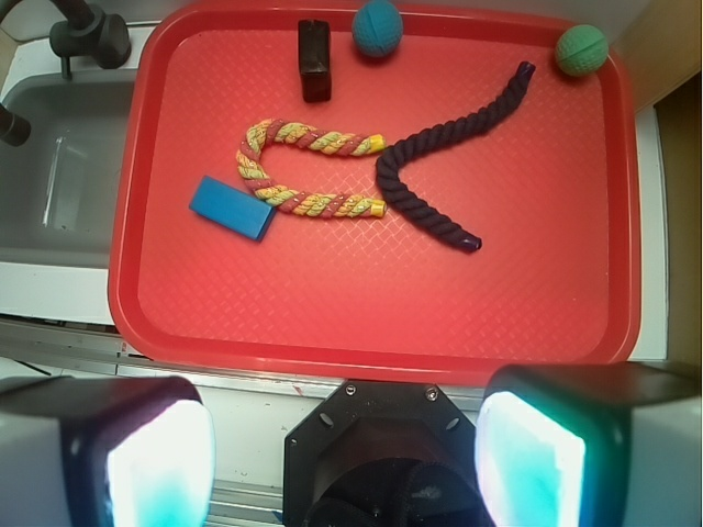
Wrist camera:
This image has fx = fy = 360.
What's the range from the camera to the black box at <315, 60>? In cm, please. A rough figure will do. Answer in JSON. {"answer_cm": 26}
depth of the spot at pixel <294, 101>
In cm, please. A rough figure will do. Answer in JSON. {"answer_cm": 30}
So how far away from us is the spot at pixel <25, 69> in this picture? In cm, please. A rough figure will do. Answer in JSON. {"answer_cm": 33}
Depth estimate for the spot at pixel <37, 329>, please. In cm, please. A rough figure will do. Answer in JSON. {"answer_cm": 31}
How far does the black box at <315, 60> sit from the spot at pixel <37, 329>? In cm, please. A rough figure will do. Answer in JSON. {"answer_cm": 33}
